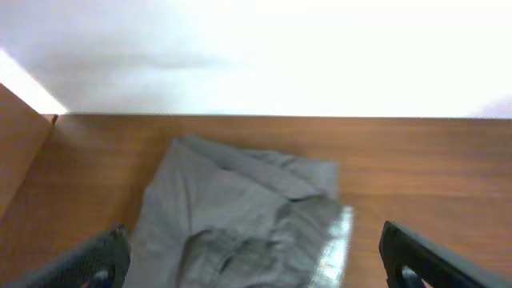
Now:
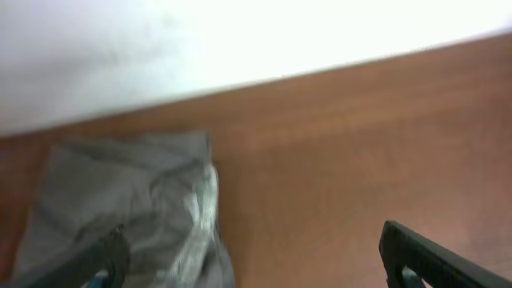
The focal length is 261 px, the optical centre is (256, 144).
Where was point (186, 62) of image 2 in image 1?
[323, 80]
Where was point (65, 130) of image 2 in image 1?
[172, 121]
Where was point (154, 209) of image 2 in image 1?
[270, 237]
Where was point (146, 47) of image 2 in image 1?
[293, 58]
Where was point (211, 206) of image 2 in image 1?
[339, 252]
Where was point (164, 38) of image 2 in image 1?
[317, 52]
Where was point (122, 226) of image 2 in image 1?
[235, 248]
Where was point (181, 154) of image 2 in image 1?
[308, 181]
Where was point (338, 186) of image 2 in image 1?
[477, 264]
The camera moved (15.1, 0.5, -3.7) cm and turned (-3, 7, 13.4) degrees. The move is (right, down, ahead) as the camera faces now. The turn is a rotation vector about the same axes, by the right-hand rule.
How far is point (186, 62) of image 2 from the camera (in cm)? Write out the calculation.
Same point in image 1: (323, 80)
Lens distortion: small
Corrected for the turn = (323, 80) rotated by (3, -7, -13.4) degrees = (273, 57)
Shift in x = 273 − 186 = 87 px
Pixels from centre = 273 − 256 = 17 px
Depth = (focal length × move right − pixels from centre × move ahead) / shift = (261 × 15.1 − 17 × (-3.7)) / 87 = (3941.1 − (-62.9)) / 87 = 4004 / 87 = 46.0 cm
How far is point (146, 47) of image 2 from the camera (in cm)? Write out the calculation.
Same point in image 1: (293, 58)
Lens distortion: small
Corrected for the turn = (293, 58) rotated by (3, -7, -13.4) degrees = (239, 41)
Shift in x = 239 − 146 = 93 px
Pixels from centre = 239 − 256 = -17 px
Depth = (focal length × move right − pixels from centre × move ahead) / shift = (261 × 15.1 − (-17) × (-3.7)) / 93 = (3941.1 − 62.9) / 93 = 3878.2 / 93 = 41.7 cm
